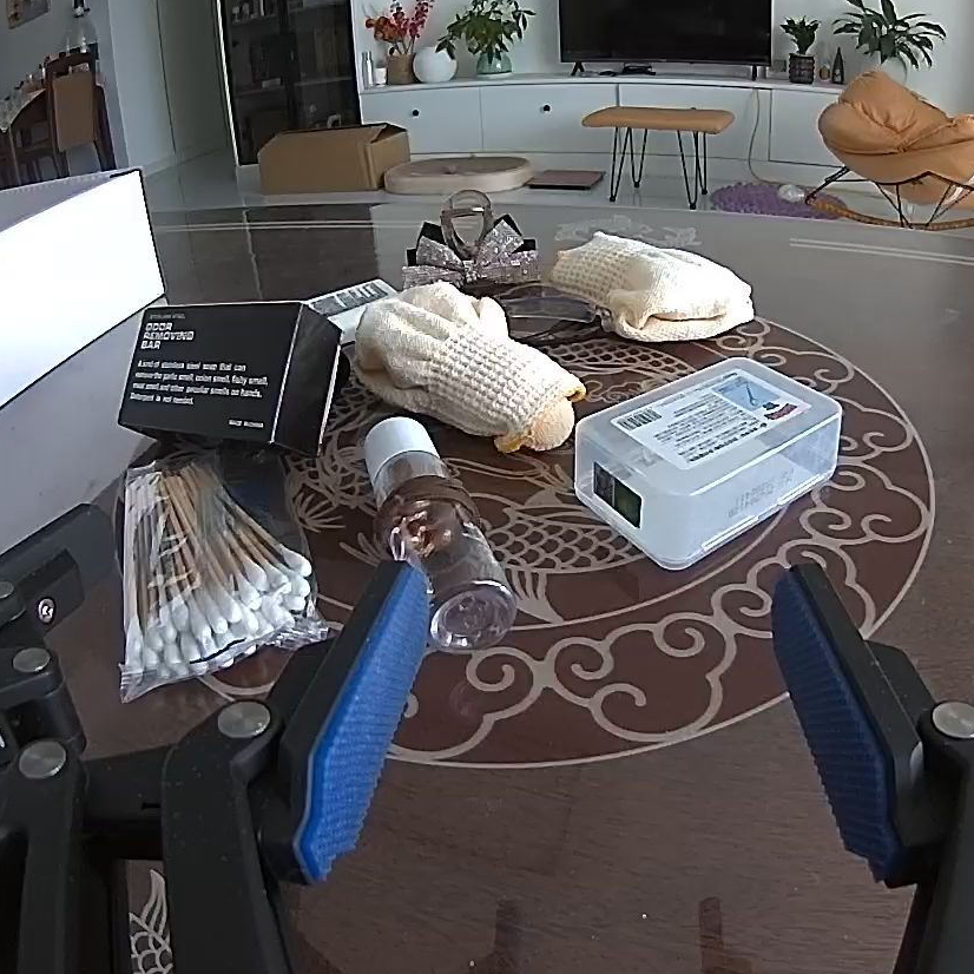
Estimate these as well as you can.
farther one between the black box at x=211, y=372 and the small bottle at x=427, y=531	black box
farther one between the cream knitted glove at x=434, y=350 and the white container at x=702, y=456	cream knitted glove
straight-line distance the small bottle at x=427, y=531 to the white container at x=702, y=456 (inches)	4
